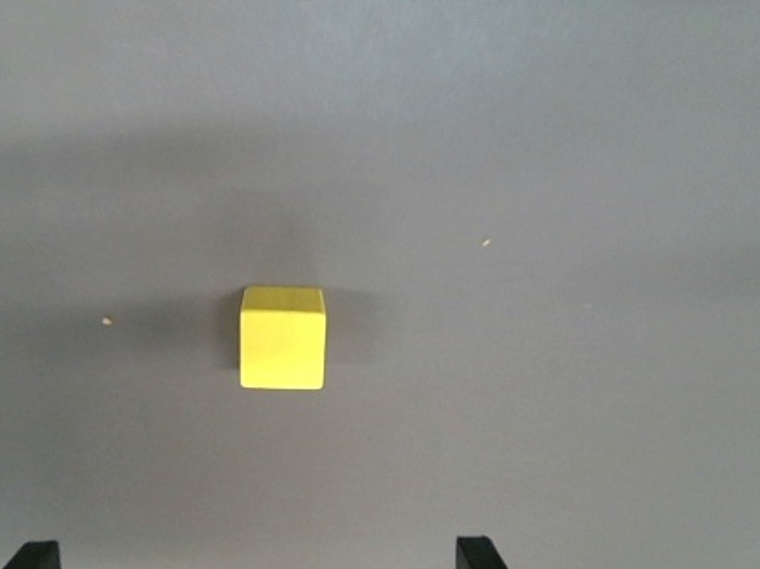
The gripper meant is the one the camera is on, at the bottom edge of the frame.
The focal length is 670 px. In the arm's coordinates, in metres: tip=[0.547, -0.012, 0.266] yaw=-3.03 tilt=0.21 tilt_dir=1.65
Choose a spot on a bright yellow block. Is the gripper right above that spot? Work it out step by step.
Bright yellow block: pixel (283, 317)
Where the gripper would land: (284, 264)
Error right in the picture ≈ 0.000 m
Error up in the picture ≈ -0.018 m
Picture right, in the arm's axes = (cos(yaw), sin(yaw)) = (cos(-3.03), sin(-3.03)) = (-0.994, -0.111)
Picture up, in the arm's axes = (-sin(yaw), cos(yaw)) = (0.111, -0.994)
Move = error right × picture right + error up × picture up = 0.000 × (-0.994, -0.111) + (-0.018) × (0.111, -0.994) = (-0.002, 0.018) m
New position = tip + move = (0.547, -0.012) + (-0.002, 0.018) = (0.545, 0.006) m
Distance to move = √((-0.002)² + 0.018²) = 0.018 m
Lined up (within 0.02 m)? 0.018 < 0.02, so yes
